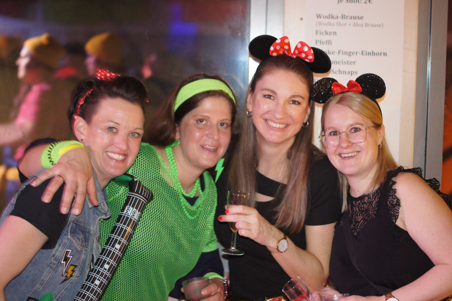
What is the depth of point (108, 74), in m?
2.26
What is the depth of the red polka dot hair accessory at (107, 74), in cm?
228.0
